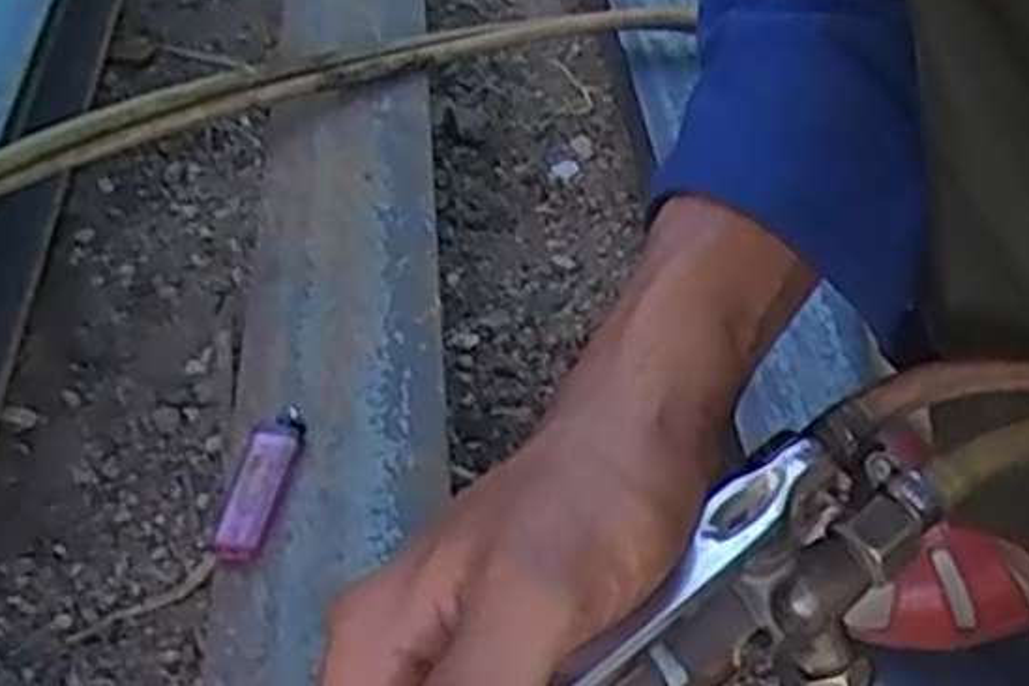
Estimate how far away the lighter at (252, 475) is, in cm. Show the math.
Edges: (290, 407), (227, 561)
True size ~ 7.3 cm
Apparent size = sqrt((290 - 227)**2 + (561 - 407)**2) = 166 px
Focal length ~ 1220 px
Distance from the camera = focal length * true size / apparent size = 1220 * 7.3 / 166 = 53.7 cm
